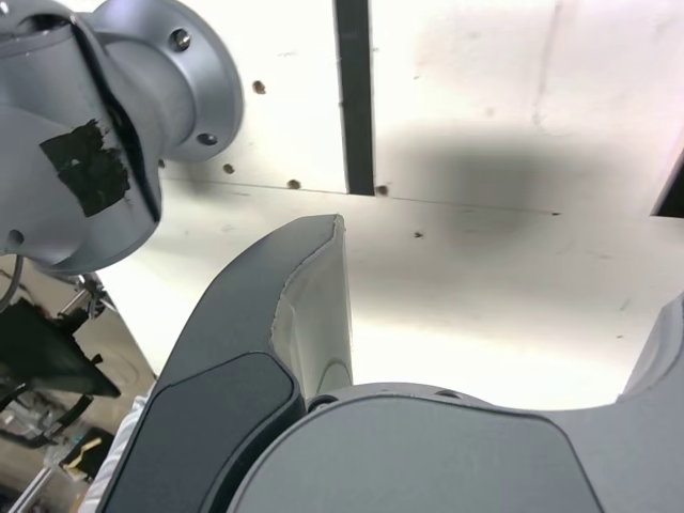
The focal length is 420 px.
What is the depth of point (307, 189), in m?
0.301
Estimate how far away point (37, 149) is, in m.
0.173
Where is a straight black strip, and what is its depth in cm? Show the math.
Location: (355, 160)
Edges: (343, 98), (371, 96)
Size in the image = sqrt((371 - 343)^2 + (98 - 96)^2) = 28 px
True size ≈ 1.7 cm
Distance from the camera = focal length * true size / size in the image = 420 * 1.7 / 28 = 25.5 cm
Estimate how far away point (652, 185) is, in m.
0.237
